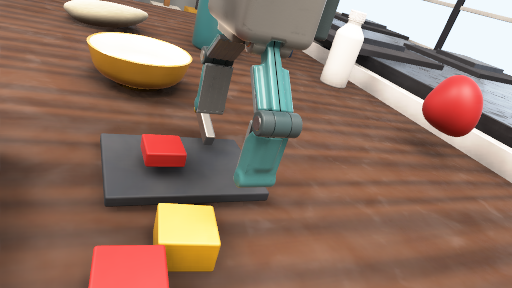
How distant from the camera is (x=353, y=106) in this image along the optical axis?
686mm

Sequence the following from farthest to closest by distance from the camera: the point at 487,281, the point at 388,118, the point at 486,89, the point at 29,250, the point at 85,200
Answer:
1. the point at 486,89
2. the point at 388,118
3. the point at 487,281
4. the point at 85,200
5. the point at 29,250

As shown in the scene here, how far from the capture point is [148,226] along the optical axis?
261 mm

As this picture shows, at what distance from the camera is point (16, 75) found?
16.54 inches

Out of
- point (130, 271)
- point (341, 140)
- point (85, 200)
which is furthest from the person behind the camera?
point (341, 140)

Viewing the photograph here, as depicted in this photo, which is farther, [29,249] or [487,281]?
[487,281]

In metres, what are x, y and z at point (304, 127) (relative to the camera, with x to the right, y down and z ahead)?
(0.071, -0.024, 0.519)

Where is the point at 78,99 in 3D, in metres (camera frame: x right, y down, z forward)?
(-0.205, -0.051, 0.408)

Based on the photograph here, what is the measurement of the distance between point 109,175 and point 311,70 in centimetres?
66.9

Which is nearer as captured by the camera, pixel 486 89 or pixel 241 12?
pixel 241 12

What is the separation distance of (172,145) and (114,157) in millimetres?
52

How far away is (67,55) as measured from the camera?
522 millimetres

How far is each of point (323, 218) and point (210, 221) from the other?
0.419 ft

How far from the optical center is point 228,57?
28.9 centimetres

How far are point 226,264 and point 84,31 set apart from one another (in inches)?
22.78

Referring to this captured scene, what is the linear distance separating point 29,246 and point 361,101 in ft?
2.12

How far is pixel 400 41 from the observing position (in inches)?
58.28

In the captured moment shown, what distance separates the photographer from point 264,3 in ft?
0.62

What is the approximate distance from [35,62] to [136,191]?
31.2 cm

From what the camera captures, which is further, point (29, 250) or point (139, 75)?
point (139, 75)

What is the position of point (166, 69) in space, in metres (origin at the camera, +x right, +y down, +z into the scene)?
(-0.112, -0.093, 0.441)

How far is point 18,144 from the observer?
305 mm

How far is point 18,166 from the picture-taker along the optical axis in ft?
0.92
